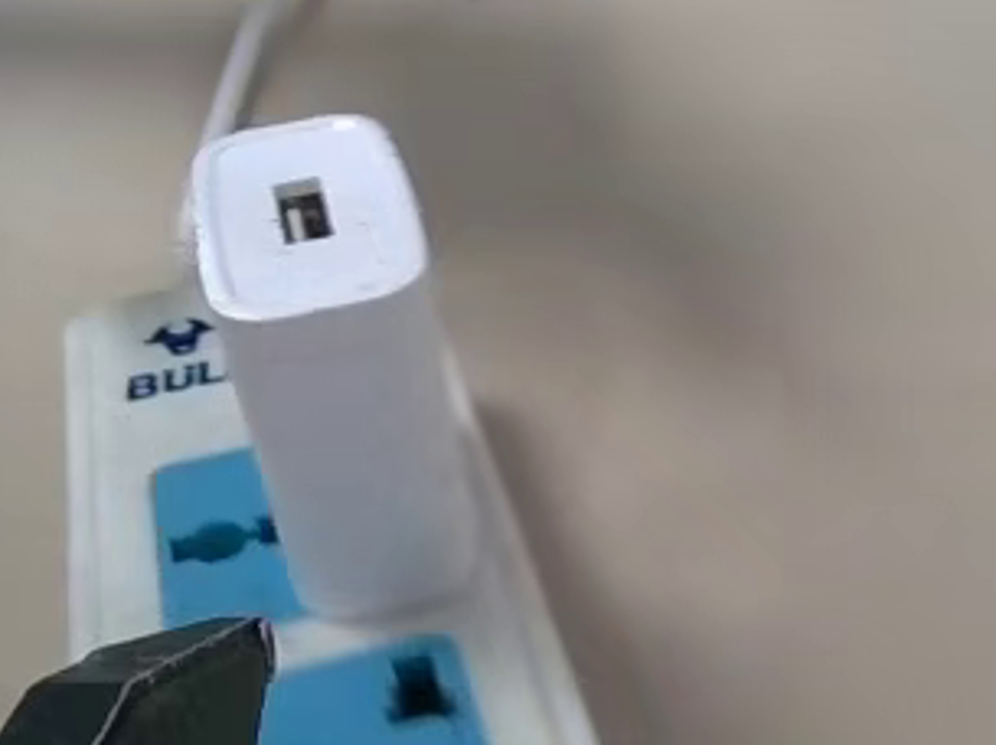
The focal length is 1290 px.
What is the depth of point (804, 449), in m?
0.216
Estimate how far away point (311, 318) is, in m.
0.136
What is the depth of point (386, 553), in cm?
16.0
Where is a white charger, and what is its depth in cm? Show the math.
Location: (302, 207)
Endpoints: (286, 125), (383, 612)
Apparent size = sqrt((383 - 286)^2 + (612 - 125)^2) = 497 px
True size ≈ 6.1 cm
Distance from the camera = focal length * true size / apparent size = 1290 * 6.1 / 497 = 15.8 cm
